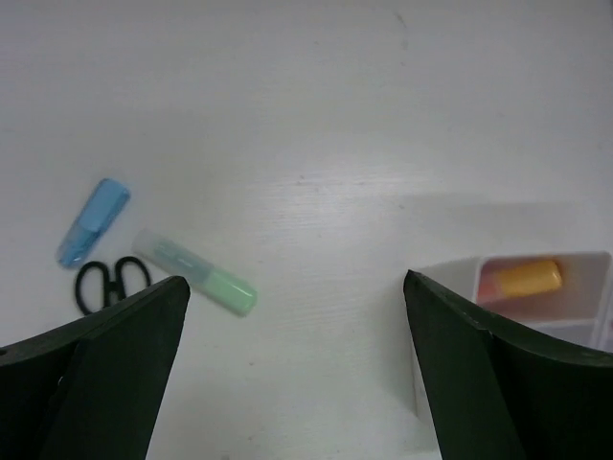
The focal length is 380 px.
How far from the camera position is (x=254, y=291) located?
0.340 m

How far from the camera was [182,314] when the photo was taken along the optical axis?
14.5cm

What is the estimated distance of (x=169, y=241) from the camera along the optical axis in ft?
1.099

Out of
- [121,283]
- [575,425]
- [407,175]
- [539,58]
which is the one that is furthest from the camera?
[539,58]

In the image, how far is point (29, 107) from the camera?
33.8 cm

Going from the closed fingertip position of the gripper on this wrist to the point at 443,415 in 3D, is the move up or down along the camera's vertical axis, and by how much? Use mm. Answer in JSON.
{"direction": "down", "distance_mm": 33}

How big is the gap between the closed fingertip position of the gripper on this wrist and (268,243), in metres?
0.202

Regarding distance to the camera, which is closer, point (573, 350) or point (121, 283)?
point (573, 350)

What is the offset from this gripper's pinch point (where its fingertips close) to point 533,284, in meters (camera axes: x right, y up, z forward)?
(0.170, -0.018, 0.126)

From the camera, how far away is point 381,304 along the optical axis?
354 millimetres

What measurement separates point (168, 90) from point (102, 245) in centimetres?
15.6

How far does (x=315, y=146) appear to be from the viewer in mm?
365

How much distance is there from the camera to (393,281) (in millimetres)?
358

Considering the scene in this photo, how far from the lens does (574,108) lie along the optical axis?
1.337ft

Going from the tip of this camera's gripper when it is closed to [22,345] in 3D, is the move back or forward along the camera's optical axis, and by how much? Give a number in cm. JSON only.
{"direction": "back", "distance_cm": 6.7}

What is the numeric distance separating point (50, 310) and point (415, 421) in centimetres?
33.6

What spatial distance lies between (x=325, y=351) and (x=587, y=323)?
201 millimetres

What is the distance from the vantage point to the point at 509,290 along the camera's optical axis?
0.281m

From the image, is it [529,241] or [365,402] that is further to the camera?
[529,241]

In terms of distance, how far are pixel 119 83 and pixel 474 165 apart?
35.4 cm

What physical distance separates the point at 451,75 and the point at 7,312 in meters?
0.472

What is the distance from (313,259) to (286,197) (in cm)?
6.2

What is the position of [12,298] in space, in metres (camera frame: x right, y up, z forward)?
(-0.250, -0.055, 0.316)

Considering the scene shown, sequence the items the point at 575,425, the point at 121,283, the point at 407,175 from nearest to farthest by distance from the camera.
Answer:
the point at 575,425 → the point at 121,283 → the point at 407,175

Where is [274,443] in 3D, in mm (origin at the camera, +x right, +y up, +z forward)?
(-30, -183, 327)

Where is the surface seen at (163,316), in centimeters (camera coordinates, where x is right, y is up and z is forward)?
(-4.8, -2.8, 12.5)
